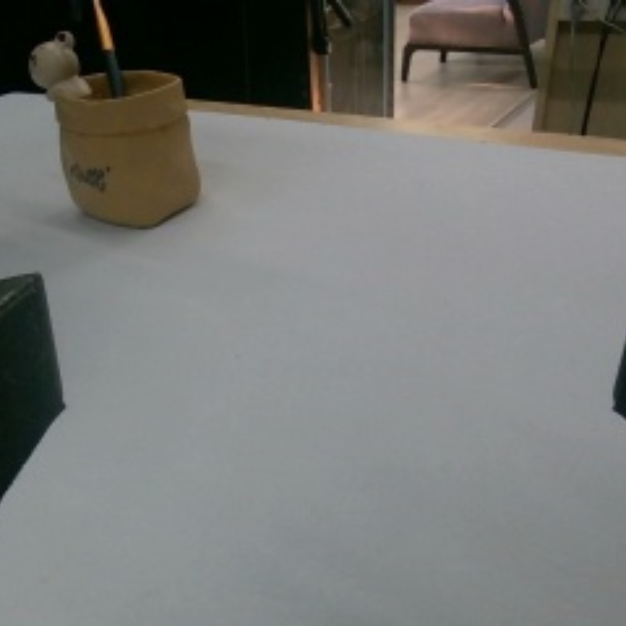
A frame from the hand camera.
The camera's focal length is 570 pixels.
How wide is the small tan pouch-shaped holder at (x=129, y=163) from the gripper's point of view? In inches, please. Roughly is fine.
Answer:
3 inches
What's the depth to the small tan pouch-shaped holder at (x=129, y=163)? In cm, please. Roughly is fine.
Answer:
32 centimetres
